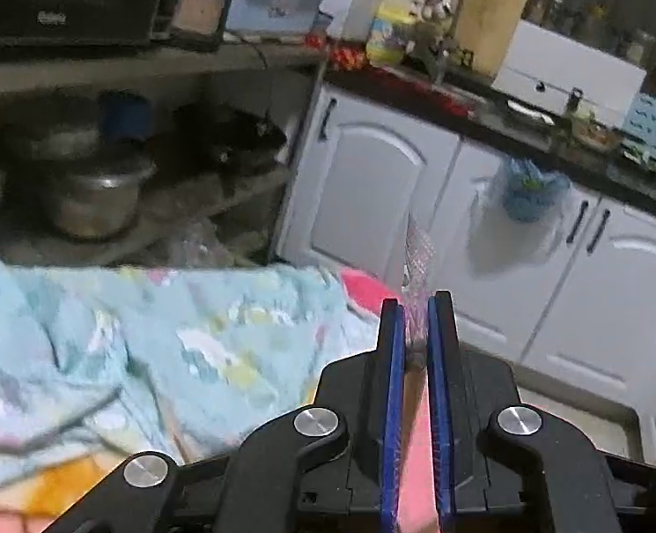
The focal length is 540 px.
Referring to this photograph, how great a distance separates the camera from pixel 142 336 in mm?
526

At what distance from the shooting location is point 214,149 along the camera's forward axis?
1.341 meters

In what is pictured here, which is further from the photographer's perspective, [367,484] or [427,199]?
[427,199]

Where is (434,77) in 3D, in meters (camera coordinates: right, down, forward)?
(0.348, -0.627, 1.704)

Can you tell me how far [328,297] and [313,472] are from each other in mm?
663

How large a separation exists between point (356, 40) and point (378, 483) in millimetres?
1911

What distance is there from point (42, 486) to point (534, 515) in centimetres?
44.0

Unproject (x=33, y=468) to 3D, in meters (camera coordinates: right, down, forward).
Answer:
(-0.250, 0.175, 0.388)

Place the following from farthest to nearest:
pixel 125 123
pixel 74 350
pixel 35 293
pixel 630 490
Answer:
pixel 125 123 → pixel 35 293 → pixel 74 350 → pixel 630 490

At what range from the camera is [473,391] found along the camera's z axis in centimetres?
9.1

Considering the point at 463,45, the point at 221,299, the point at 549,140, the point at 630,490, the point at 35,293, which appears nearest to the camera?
the point at 630,490

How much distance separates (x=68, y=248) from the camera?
90.1cm

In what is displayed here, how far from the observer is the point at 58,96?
100.9 cm

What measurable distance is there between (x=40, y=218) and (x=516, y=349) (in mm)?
1313

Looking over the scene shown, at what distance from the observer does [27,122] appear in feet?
2.828

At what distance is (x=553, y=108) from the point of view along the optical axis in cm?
174.2

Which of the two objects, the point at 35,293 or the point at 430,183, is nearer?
the point at 35,293

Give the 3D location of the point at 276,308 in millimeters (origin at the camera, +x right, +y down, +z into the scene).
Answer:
(-67, 54, 696)

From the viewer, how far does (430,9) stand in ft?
4.851

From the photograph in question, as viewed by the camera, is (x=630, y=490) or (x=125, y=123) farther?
(x=125, y=123)

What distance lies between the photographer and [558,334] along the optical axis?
58.36 inches

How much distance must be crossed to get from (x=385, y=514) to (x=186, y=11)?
0.987 metres

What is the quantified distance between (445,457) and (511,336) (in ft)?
5.143
